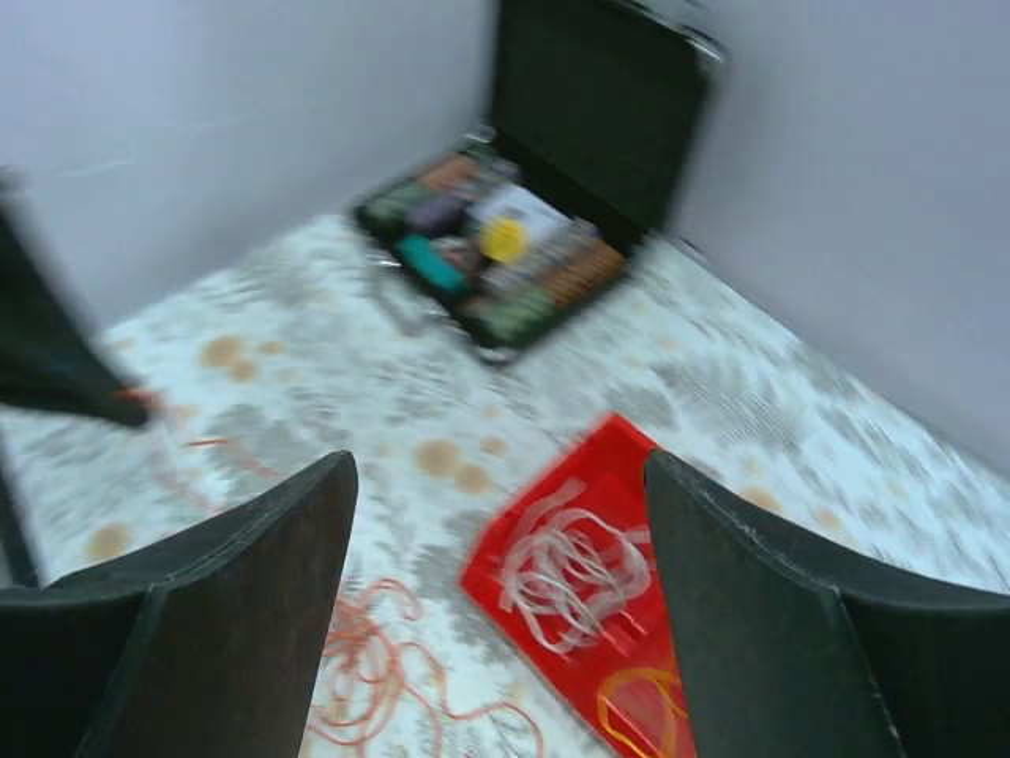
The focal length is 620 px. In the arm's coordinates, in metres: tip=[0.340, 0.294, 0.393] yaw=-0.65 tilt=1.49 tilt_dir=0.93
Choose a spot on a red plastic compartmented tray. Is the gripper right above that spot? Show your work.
Red plastic compartmented tray: at (619, 679)
Going straight down, the gripper lands at: (539, 709)
Error right in the image ≈ 0.055 m
Error up in the image ≈ 0.010 m
Image right, in the arm's axes = (cos(yaw), sin(yaw)) = (cos(-0.65), sin(-0.65)) = (0.796, -0.605)
Image up, in the arm's axes = (-sin(yaw), cos(yaw)) = (0.605, 0.796)
Move = error right · image right + error up · image up = 0.055 · (0.796, -0.605) + 0.010 · (0.605, 0.796) = (0.050, -0.025) m
Target = tip + move = (0.340, 0.294) + (0.050, -0.025) = (0.390, 0.269) m
Length of the move = √(0.050² + (-0.025)²) = 0.056 m
Lined up (within 0.02 m)? 0.056 ≥ 0.02, so no
